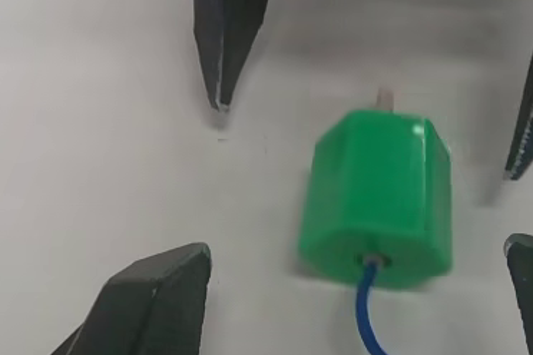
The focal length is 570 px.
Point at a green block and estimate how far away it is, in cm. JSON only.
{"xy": [381, 189], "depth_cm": 11.4}
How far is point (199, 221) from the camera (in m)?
0.135
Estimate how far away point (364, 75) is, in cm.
15.7
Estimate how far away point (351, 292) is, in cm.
12.7
